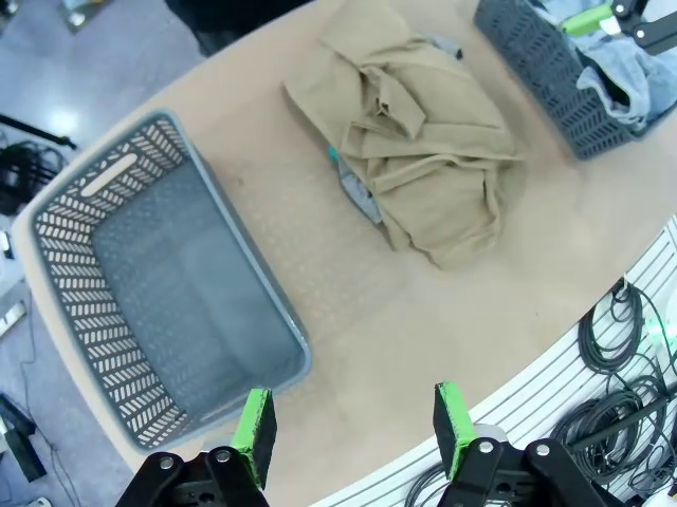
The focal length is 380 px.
**I need the actual distance from pixel column 389, row 148 to pixel column 299, row 350, not the on-screen one.**
about 254 millimetres

**What's the length of the vector from pixel column 355, row 169 to pixel column 645, row 217?**
about 469 millimetres

**What's the depth of pixel column 358, row 428 in this frame?**
about 448 millimetres

